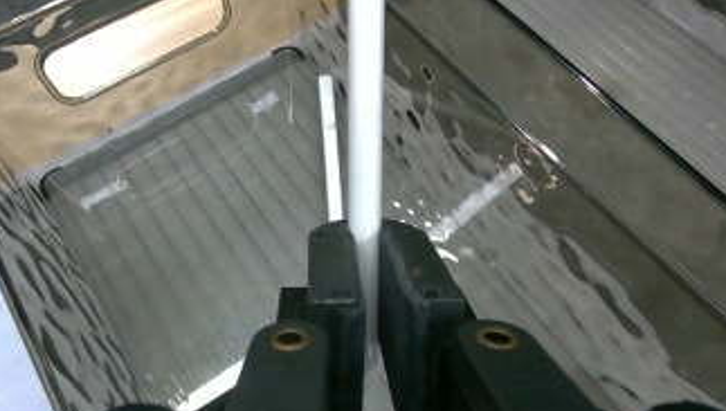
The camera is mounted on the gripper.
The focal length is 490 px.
| pixel (585, 144) camera distance | 180 mm. |
| pixel (41, 104) distance to camera | 197 mm. |
| pixel (560, 205) observed depth | 160 mm. |
| pixel (174, 147) range from camera | 232 mm. |
| pixel (41, 104) distance from pixel (174, 147) | 58 mm. |
| depth reading for pixel (131, 322) | 194 mm. |
| viewer distance to pixel (603, 387) | 192 mm. |
